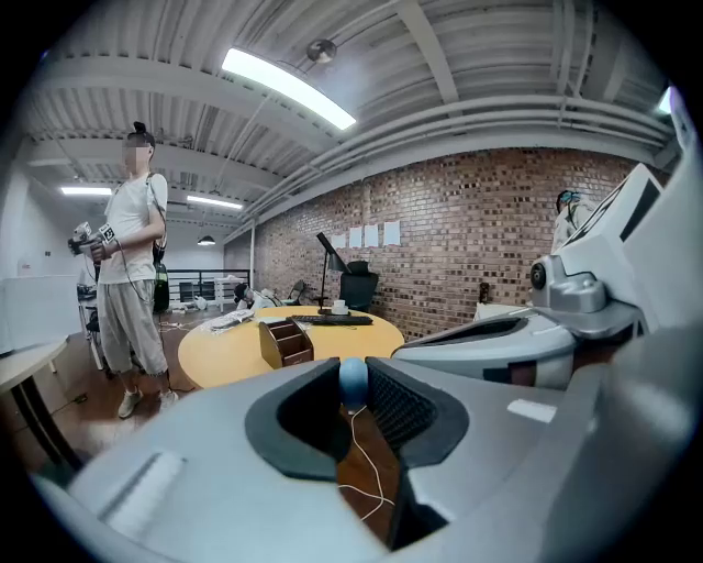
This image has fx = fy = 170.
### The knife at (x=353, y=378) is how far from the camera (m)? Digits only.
0.098

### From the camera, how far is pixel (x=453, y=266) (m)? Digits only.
1.602

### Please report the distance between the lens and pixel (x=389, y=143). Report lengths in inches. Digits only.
67.7

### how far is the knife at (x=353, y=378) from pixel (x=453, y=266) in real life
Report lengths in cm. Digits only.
186.0

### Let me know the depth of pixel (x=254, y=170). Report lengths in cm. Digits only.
264.7

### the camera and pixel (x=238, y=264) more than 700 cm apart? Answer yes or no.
no

